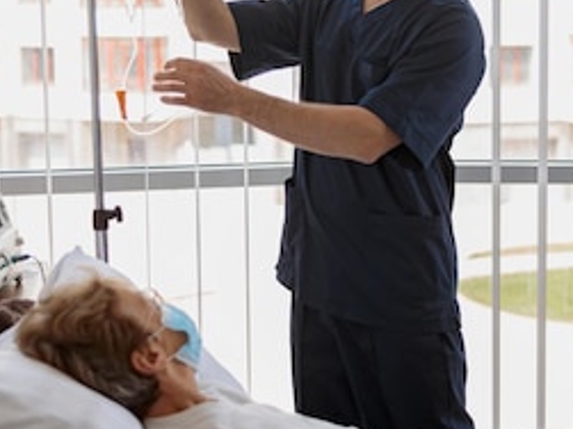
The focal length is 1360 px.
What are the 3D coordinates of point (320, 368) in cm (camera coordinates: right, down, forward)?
(6, 28, 249)

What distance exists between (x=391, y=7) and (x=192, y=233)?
80cm

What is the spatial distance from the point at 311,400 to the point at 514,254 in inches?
28.2

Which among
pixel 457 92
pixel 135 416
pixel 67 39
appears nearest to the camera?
pixel 135 416

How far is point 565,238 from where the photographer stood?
9.82 ft

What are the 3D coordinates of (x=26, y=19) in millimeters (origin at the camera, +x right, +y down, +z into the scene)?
(-538, -406, 2857)

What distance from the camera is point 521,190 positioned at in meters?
3.02

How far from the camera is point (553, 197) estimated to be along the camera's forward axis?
9.86 ft

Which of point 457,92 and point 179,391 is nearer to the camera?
point 179,391

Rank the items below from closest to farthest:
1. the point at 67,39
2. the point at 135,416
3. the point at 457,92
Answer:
the point at 135,416 → the point at 457,92 → the point at 67,39

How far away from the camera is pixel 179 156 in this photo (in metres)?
2.98

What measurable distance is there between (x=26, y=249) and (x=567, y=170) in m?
1.19

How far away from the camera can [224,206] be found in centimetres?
300

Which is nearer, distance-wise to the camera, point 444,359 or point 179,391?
point 179,391

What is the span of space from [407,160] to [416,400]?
16.7 inches

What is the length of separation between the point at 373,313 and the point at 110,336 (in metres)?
0.74

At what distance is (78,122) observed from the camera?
9.64ft

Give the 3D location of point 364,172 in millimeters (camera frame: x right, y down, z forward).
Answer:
(138, -75, 2402)

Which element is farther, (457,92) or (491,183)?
(491,183)

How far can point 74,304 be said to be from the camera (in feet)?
5.85

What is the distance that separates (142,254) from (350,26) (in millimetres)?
797

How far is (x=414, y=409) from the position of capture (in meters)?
2.41

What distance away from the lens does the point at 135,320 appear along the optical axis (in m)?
1.78
